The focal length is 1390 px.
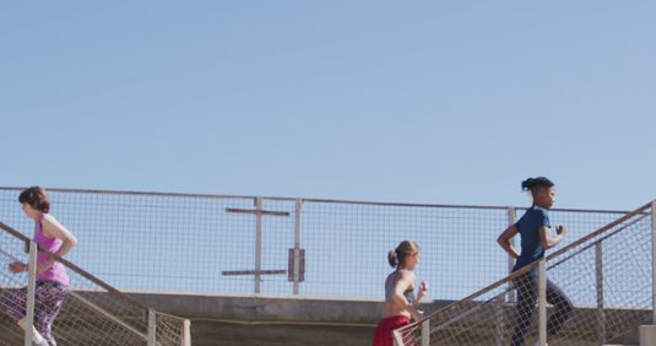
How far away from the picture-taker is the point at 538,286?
1216cm

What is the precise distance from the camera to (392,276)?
40.8 feet

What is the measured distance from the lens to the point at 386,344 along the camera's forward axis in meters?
12.2

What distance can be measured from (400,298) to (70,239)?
293 centimetres

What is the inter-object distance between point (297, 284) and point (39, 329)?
416cm

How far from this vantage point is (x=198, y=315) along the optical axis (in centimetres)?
1485

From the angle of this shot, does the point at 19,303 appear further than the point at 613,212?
No

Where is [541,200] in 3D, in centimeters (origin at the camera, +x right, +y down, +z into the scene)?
(194, 25, 1271)

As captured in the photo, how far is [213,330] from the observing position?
15.5 meters

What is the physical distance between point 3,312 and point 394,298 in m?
4.39

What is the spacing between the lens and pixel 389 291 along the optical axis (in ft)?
40.6

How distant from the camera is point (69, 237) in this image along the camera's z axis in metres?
12.0

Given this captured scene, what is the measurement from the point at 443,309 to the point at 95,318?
177 inches

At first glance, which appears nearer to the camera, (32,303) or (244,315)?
(32,303)

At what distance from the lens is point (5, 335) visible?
47.9ft

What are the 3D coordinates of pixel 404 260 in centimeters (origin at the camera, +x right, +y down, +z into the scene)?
(68, 78, 1234)

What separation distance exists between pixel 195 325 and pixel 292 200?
1.85 meters

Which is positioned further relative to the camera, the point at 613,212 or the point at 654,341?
the point at 613,212

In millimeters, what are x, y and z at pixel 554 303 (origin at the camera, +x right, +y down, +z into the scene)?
(1997, 1151, 12240)

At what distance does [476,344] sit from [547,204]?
2.88m

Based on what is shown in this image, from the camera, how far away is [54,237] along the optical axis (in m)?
12.1
